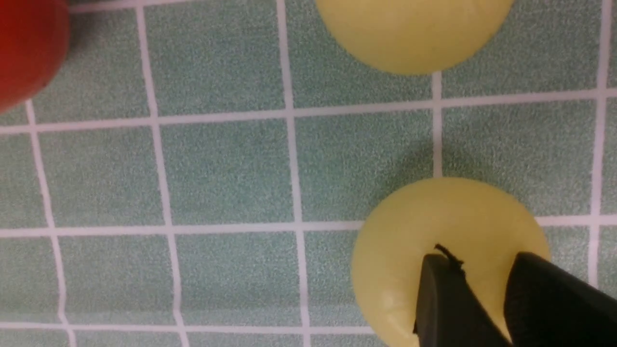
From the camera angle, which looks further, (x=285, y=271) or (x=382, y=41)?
(x=285, y=271)

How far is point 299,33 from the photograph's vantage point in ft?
0.455

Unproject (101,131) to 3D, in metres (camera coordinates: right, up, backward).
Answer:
(-0.073, 0.017, -0.153)

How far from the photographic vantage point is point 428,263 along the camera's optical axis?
10.8 cm

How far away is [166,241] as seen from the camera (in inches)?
6.18

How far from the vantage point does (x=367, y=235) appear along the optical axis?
128 mm

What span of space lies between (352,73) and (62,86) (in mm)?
100

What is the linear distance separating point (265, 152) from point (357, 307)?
62mm

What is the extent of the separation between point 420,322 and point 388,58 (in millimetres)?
68

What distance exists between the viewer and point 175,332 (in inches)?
6.41

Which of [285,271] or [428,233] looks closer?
[428,233]

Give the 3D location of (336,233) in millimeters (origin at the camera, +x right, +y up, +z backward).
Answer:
(9, -19, -149)

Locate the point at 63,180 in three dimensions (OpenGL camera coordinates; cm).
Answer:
(-8.9, 0.0, -15.8)

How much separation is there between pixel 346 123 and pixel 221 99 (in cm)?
4.2

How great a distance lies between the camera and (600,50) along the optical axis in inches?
5.07

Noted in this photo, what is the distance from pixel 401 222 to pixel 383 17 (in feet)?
0.175

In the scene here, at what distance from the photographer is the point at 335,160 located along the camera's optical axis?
144mm

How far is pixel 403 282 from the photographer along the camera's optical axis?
0.117 m

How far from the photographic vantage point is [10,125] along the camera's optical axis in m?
0.157

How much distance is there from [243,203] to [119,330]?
71 mm

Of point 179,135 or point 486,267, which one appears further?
point 179,135
